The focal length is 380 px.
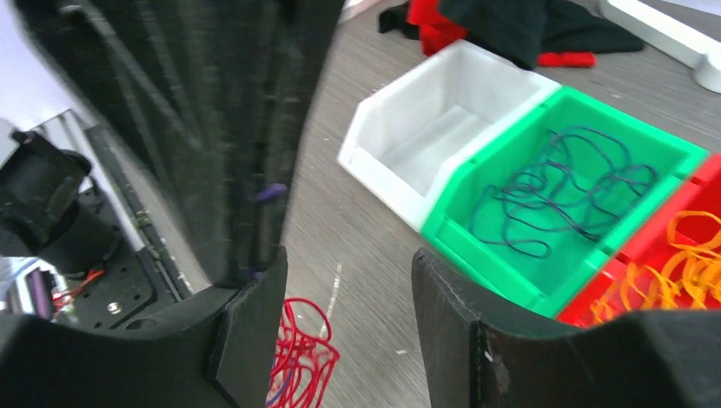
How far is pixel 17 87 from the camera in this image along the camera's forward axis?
52.2cm

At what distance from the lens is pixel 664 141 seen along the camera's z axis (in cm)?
29.0

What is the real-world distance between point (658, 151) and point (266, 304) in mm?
328

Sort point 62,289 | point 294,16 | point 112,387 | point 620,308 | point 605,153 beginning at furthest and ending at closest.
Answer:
point 62,289 > point 605,153 > point 620,308 > point 294,16 > point 112,387

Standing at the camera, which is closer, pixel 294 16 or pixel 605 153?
pixel 294 16

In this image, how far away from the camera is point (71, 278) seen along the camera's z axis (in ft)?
1.221

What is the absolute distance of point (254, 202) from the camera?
0.276 feet

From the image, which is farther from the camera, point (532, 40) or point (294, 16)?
point (532, 40)

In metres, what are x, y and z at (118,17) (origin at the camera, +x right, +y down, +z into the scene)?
(-0.047, -0.036, 0.072)

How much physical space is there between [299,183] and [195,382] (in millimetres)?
365

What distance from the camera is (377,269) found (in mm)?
347

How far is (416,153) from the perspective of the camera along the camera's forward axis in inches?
16.58

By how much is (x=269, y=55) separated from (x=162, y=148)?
0.037 m

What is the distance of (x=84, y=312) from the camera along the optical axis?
14.00 inches

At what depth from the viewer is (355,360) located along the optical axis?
0.993 ft

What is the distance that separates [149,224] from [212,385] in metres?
0.410

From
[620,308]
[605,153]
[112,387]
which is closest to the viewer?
[112,387]

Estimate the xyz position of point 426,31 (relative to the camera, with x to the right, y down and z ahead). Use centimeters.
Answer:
(7.8, -20.6, 45.1)

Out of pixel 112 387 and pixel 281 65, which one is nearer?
pixel 112 387

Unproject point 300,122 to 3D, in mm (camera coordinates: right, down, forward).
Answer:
(-13, -18, 83)

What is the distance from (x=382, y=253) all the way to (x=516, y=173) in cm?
15.3

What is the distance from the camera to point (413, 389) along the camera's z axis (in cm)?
28.4

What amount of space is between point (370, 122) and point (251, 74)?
314 mm
